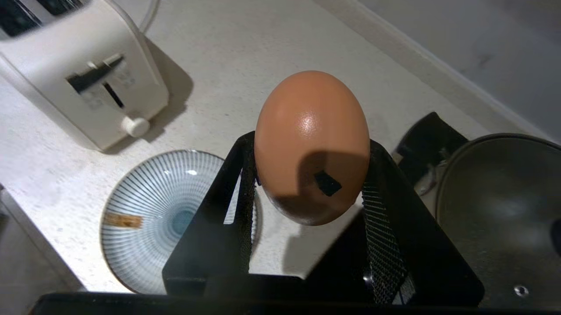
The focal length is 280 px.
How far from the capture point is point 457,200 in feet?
0.944

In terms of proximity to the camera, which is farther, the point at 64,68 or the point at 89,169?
the point at 89,169

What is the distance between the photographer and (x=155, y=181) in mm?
359

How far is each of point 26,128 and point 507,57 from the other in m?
0.688

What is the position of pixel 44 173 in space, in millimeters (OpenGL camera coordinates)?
(-306, -21, -361)

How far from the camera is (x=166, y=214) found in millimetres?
352

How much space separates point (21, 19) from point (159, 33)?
0.778 feet

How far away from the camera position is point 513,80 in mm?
428

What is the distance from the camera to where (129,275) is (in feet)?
1.014

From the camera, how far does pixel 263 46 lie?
495 millimetres

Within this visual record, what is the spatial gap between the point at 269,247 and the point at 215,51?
330 millimetres

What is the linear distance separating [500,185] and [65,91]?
0.453 metres

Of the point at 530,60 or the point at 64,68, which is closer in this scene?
the point at 64,68

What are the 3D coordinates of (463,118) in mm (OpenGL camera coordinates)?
(309, 65, -482)

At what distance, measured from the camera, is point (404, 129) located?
456 mm

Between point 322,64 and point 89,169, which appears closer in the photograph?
point 89,169

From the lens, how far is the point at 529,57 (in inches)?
15.65
